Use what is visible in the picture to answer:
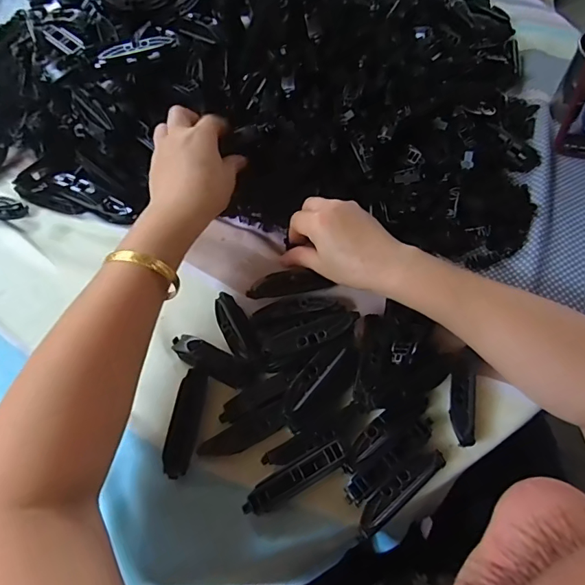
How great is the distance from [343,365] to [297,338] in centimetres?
4.7

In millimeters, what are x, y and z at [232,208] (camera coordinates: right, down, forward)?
(-62, -90, 463)

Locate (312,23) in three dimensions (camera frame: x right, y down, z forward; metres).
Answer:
(0.022, -0.284, 0.438)

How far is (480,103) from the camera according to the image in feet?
1.53

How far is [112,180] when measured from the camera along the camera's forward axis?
46.5 cm

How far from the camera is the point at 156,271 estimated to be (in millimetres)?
314

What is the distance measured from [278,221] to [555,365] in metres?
0.28

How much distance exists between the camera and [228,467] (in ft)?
1.10

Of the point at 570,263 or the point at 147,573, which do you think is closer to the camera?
the point at 147,573

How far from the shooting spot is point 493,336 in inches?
12.63

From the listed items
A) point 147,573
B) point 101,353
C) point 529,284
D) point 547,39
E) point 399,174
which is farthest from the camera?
point 547,39

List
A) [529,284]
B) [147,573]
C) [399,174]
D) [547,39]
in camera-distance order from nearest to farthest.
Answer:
[147,573], [529,284], [399,174], [547,39]

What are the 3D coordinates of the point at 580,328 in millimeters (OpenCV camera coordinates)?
(223, 28, 318)

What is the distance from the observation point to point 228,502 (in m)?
0.33

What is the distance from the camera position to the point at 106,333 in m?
0.29

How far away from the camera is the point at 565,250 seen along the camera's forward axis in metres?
0.41

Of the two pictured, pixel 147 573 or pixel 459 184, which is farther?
pixel 459 184

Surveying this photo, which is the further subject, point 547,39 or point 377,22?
point 547,39

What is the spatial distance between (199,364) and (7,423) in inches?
5.22

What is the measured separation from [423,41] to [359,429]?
16.01 inches

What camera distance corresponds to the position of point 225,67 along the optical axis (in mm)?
437

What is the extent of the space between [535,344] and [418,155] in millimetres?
223

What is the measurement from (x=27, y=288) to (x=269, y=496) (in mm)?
299
